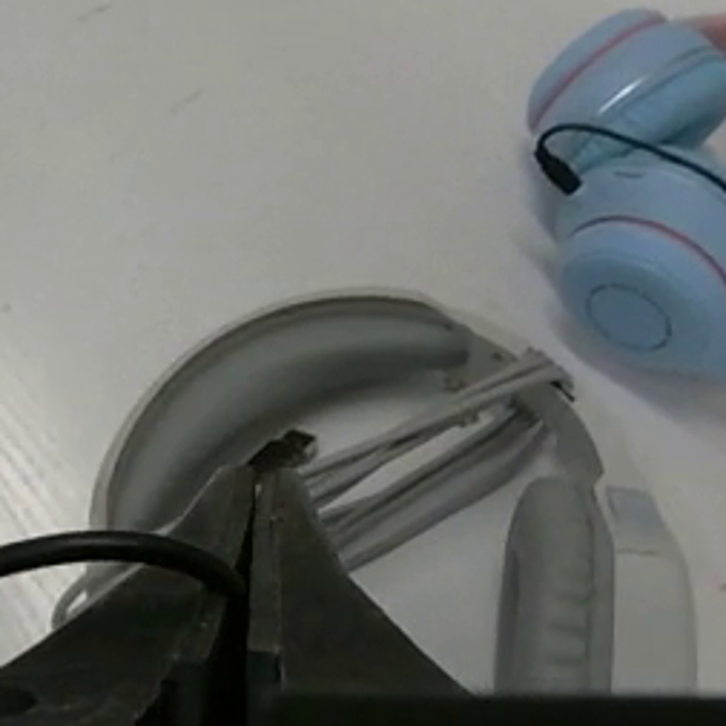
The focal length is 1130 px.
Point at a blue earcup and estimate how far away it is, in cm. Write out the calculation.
Pixel: (667, 274)
Edge pixels: (623, 354), (718, 165)
Size in pixels = sqrt((718 - 623)^2 + (354 - 165)^2) = 212 px
Actual size: about 7.7 cm
Depth = focal length * actual size / size in pixels = 1130 * 7.7 / 212 = 41.0 cm
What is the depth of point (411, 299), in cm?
40.4
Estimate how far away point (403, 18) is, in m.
0.52
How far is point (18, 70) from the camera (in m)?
0.49
